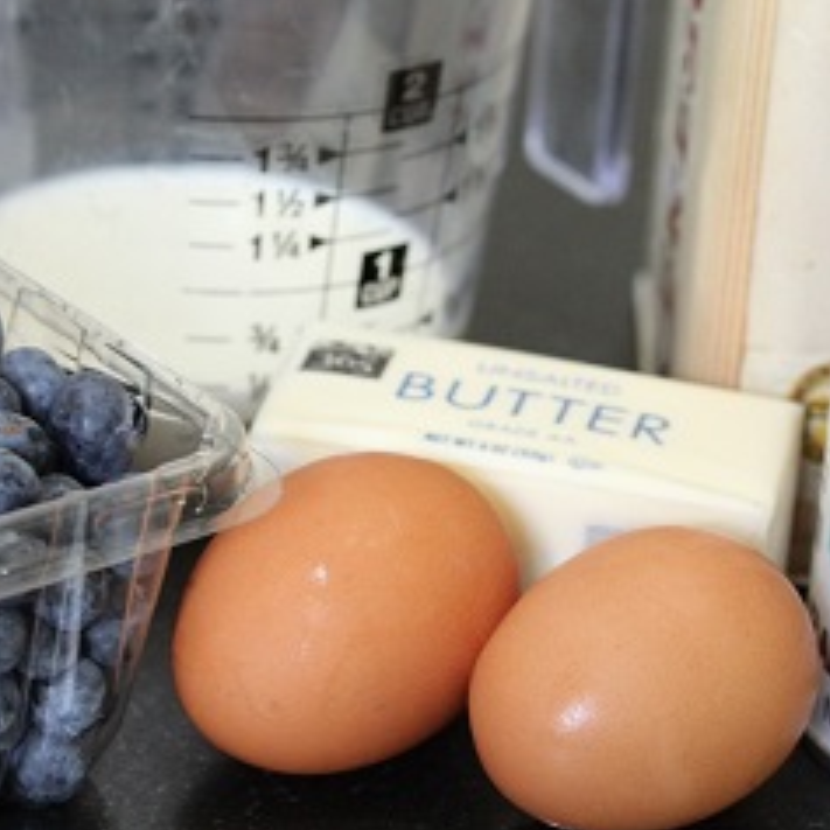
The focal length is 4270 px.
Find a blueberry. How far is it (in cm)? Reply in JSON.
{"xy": [96, 425], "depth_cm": 63.8}
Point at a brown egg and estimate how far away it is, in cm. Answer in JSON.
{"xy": [341, 614], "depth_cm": 64.0}
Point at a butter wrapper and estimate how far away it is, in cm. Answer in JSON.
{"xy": [548, 439], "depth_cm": 68.9}
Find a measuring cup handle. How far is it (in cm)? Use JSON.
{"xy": [590, 22], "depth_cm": 82.0}
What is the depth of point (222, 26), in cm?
72.7
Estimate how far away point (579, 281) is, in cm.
82.8
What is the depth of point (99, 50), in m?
0.741
